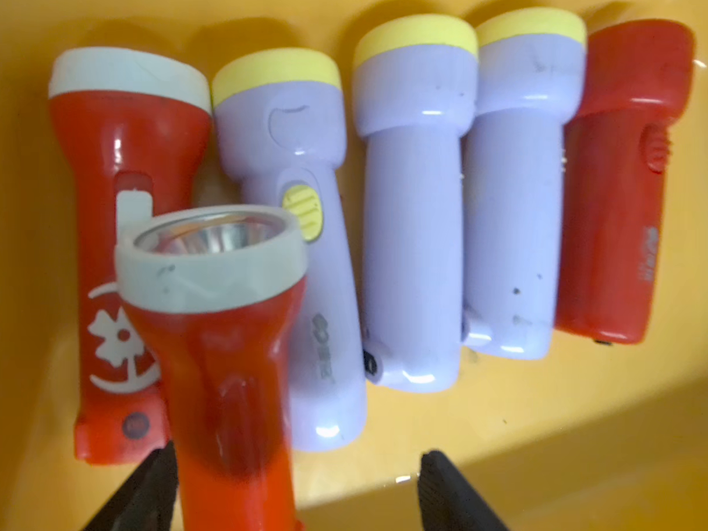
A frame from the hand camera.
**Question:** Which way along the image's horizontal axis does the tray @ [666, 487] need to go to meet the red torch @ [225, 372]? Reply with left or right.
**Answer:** Left.

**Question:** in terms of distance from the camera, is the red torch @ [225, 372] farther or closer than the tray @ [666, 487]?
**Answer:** Closer.

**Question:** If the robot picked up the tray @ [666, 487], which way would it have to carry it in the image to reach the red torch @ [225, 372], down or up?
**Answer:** Up.

